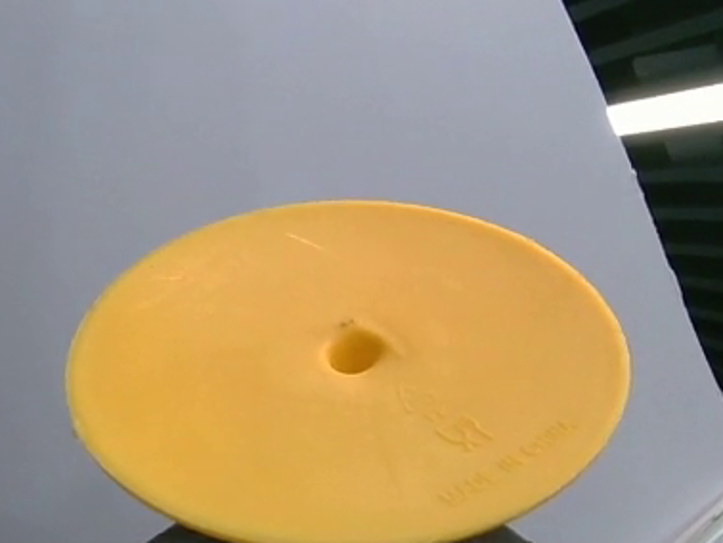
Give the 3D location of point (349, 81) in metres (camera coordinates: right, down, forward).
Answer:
(-0.009, -0.138, 0.559)

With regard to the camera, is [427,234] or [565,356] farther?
[427,234]

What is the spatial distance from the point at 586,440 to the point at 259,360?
4.3 centimetres

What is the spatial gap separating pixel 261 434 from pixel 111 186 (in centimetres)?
46.3

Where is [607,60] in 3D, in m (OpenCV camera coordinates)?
(0.934, -0.798, 2.908)

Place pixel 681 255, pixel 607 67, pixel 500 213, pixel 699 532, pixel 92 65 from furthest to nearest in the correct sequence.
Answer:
pixel 681 255 → pixel 607 67 → pixel 699 532 → pixel 500 213 → pixel 92 65

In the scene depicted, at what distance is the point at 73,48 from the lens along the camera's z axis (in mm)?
508

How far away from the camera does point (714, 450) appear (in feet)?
2.510

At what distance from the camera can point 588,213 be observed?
643mm

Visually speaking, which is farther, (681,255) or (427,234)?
(681,255)

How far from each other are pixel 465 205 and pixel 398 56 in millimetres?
124

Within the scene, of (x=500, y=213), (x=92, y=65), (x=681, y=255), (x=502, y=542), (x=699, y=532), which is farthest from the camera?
(x=681, y=255)

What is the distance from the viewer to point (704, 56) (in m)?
2.532

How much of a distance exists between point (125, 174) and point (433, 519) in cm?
48.0

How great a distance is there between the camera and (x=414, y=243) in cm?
12.2

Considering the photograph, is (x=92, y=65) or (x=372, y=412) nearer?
(x=372, y=412)

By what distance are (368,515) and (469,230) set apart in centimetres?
5.8

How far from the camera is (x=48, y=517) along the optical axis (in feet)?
1.728

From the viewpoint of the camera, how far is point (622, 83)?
2.896 m

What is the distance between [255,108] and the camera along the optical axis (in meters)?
0.541

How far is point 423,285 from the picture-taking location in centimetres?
11.4

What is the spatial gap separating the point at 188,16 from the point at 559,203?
32.4 centimetres

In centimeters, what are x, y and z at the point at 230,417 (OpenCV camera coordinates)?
(-1.6, 1.8, 9.2)
